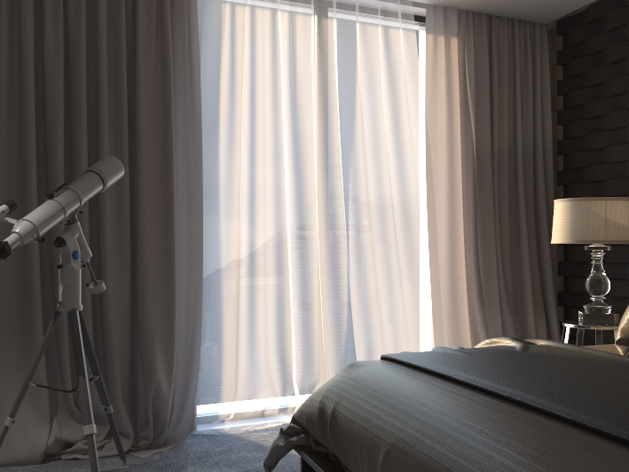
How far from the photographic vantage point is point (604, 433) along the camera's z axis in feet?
5.42

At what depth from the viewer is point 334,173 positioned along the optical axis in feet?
14.9

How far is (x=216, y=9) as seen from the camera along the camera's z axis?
4252 millimetres

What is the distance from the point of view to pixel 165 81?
4.05 m

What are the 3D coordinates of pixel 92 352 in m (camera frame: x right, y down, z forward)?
(-0.95, 0.50, 3.39)

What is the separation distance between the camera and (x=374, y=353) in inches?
183

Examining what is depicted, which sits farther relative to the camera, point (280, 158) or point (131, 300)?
point (280, 158)

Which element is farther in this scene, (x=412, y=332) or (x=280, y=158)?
(x=412, y=332)

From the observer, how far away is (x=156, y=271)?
396 cm

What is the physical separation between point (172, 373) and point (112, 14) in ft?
6.04

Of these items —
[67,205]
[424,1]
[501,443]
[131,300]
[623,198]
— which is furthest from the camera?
[424,1]

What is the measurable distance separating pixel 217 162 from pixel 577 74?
2.38m

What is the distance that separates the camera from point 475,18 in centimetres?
499

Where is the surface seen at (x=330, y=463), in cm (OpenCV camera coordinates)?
(5, 78, 266)

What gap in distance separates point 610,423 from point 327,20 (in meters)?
3.34

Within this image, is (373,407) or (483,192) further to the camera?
(483,192)

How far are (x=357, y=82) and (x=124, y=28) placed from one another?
1.36 m

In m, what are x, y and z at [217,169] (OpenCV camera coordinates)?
(-0.52, -0.36, 4.27)

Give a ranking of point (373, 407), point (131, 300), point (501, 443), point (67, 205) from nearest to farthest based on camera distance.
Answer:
point (501, 443) → point (373, 407) → point (67, 205) → point (131, 300)

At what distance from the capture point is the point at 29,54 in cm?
378

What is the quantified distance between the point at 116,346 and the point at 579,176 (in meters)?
3.02

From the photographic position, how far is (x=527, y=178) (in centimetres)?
513

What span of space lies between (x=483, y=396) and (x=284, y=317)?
2.34 meters
